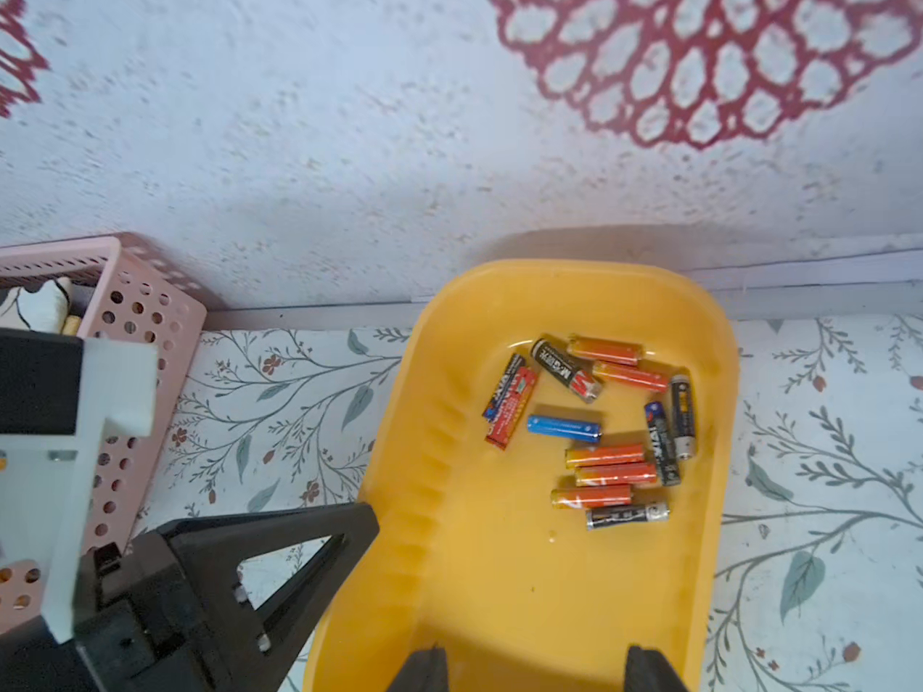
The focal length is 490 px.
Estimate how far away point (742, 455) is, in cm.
25.5
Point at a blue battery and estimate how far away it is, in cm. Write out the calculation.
Pixel: (542, 425)
Opposite edges: (526, 422), (601, 435)
Size in the image = √((601 - 526)² + (435 - 422)²) = 76 px
True size ≈ 4.4 cm
Depth = focal length × true size / size in the image = 490 × 4.4 / 76 = 28.4 cm
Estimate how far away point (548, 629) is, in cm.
25.7
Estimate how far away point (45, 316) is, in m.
0.349
